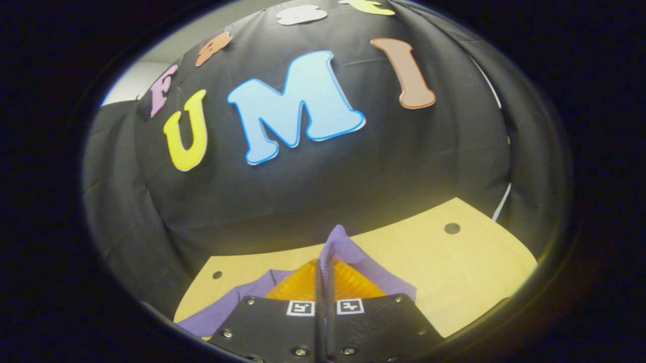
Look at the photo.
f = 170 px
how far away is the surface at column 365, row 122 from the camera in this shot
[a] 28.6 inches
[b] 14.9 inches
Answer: [b]
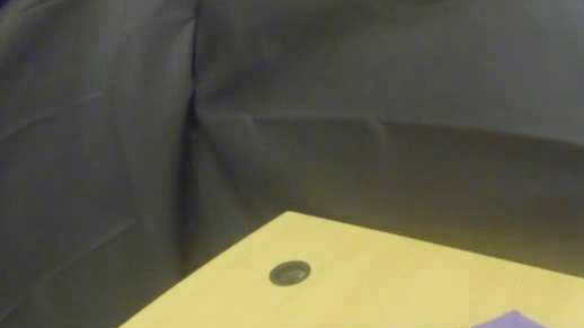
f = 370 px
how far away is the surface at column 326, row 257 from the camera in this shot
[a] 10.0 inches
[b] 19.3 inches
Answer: [b]
